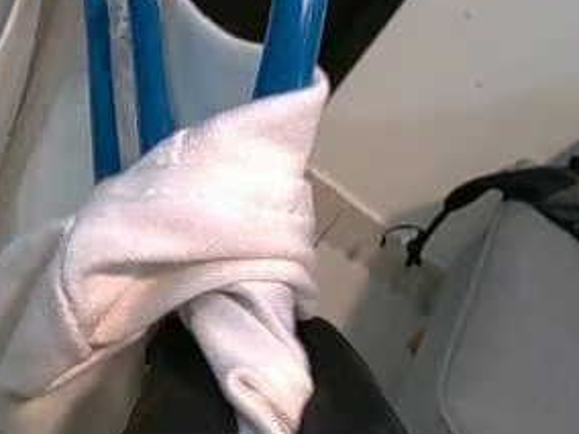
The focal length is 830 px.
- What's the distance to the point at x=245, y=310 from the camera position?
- It's about 3.1 inches away.
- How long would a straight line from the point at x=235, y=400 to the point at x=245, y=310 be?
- Around 0.4 inches.
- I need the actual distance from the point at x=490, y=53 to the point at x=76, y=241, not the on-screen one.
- Roughly 43.8 inches.
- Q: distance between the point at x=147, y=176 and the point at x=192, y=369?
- That's roughly 0.8 inches.
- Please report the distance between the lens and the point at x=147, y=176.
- About 3.3 inches from the camera.
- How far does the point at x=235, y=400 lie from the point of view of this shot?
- It's roughly 2.8 inches from the lens.
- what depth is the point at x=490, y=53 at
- Close to 44.7 inches.
